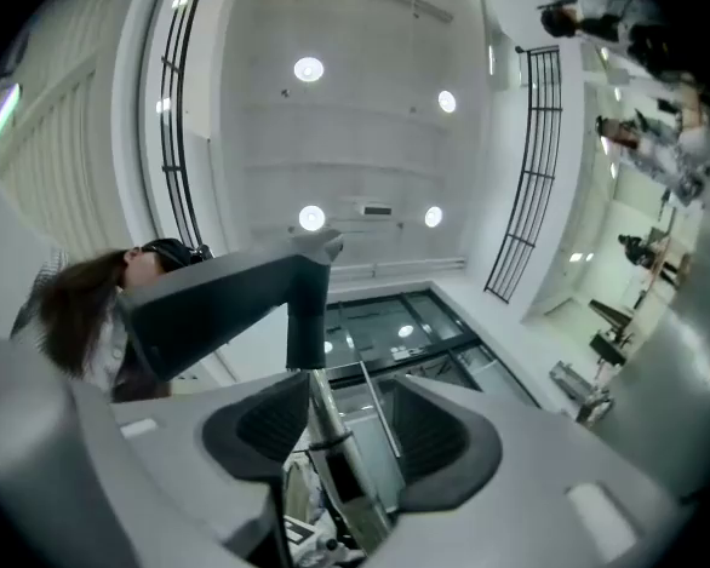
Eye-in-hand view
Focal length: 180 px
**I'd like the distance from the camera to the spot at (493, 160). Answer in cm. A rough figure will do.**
Somewhere near 346 cm.

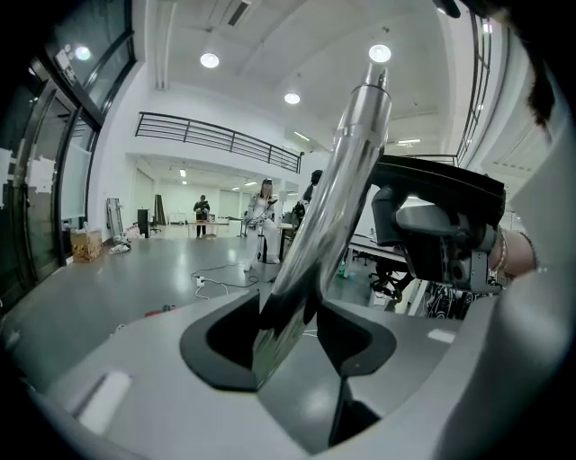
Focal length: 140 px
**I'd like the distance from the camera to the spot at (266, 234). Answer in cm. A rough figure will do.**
Somewhere near 223 cm.

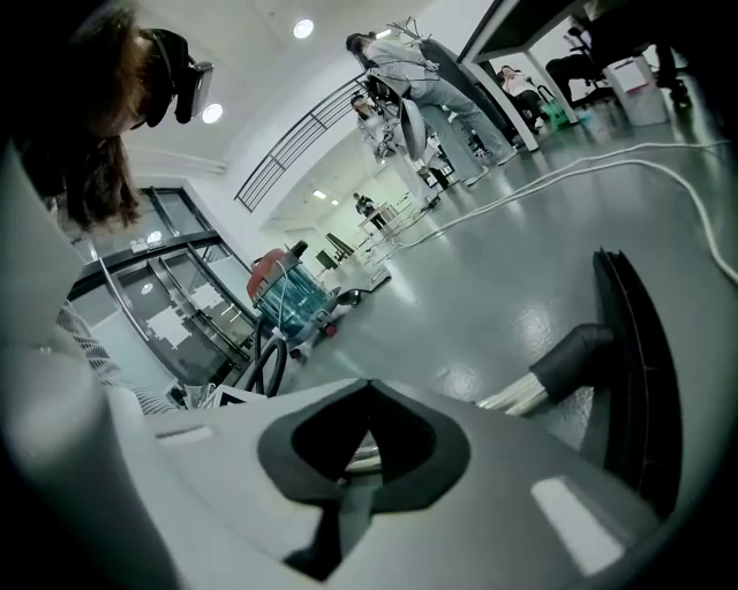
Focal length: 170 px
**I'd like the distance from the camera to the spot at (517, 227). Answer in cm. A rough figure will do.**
Somewhere near 33 cm.

